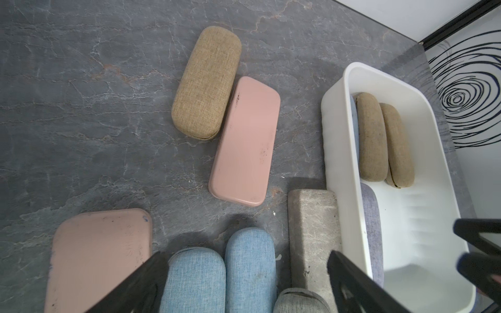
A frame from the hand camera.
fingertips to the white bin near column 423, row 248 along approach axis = 0.16 m
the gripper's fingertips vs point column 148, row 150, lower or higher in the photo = Lower
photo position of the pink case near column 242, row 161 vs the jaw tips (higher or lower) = Higher
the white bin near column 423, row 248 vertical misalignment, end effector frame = 0.21 m down
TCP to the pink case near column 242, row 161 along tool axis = 0.13 m
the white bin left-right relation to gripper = Right
